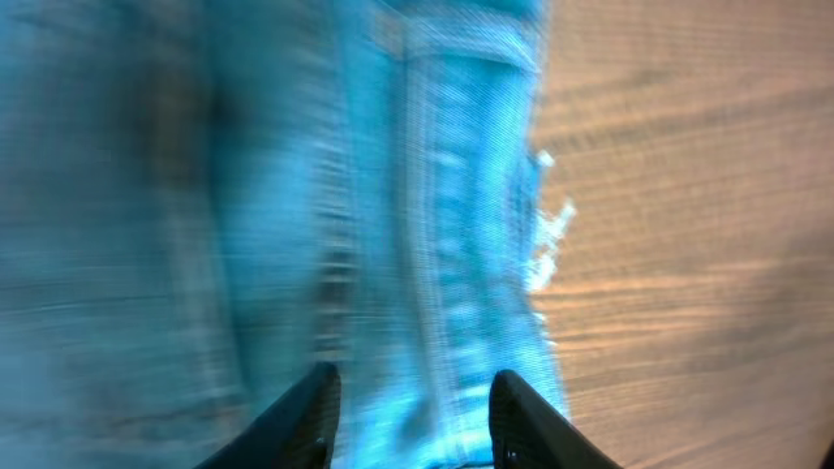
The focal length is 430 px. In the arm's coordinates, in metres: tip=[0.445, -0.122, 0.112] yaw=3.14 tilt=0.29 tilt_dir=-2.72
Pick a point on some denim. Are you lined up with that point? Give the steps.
Denim: pixel (270, 173)
Spot straight below the gripper: (351, 225)
Gap right in the image ≈ -0.034 m
Gap up in the image ≈ 0.026 m
Image right, in the arm's axes = (cos(yaw), sin(yaw)) = (cos(3.14), sin(3.14)) = (-1.000, 0.002)
Image up, in the arm's axes = (-sin(yaw), cos(yaw)) = (-0.002, -1.000)
Move = gap right * image right + gap up * image up = -0.034 * (-1.000, 0.002) + 0.026 * (-0.002, -1.000) = (0.034, -0.026) m
New position = tip + move = (0.445, -0.122) + (0.034, -0.026) = (0.479, -0.148) m
Distance to move = sqrt(0.034^2 + (-0.026)^2) = 0.043 m
Lined up (within 0.02 m)? 0.043 >= 0.02, so no
